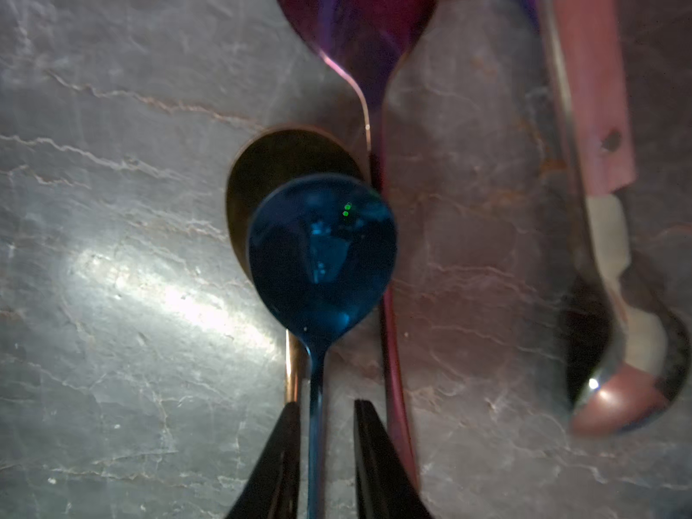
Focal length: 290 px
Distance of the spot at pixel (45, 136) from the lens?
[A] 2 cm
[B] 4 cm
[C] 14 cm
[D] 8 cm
D
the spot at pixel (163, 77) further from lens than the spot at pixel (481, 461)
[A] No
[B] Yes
A
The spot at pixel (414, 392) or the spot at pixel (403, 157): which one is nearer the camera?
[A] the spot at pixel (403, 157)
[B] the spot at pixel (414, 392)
A
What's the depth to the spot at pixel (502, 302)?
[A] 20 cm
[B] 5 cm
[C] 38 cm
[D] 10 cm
D
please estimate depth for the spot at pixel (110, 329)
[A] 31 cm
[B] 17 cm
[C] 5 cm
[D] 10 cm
D
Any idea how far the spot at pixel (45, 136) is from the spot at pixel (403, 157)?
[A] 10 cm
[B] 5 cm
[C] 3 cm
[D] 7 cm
A
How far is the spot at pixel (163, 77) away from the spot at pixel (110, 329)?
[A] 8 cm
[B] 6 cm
A
